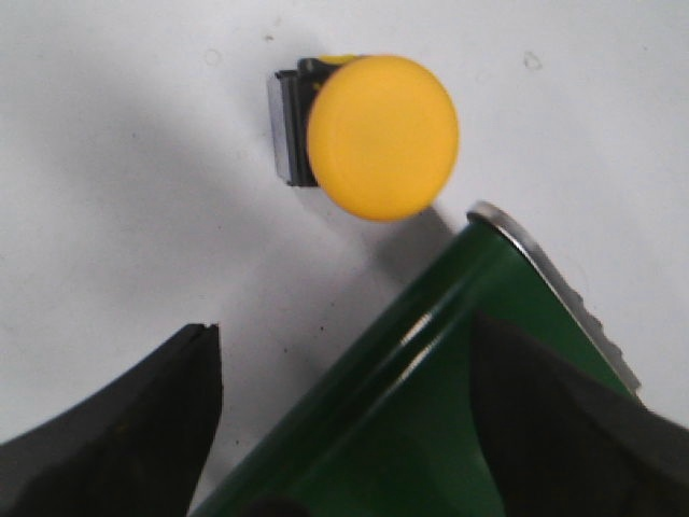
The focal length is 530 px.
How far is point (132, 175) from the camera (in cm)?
18.0
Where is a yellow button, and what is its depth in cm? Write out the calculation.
Location: (383, 128)
Opposite edges: (383, 56), (383, 220)
Size in pixels = 220 - 56 = 164 px
Physical size ≈ 3.9 cm
Depth = focal length × physical size / size in pixels = 530 × 3.9 / 164 = 12.6 cm
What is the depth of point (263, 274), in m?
0.202
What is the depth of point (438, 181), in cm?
13.3
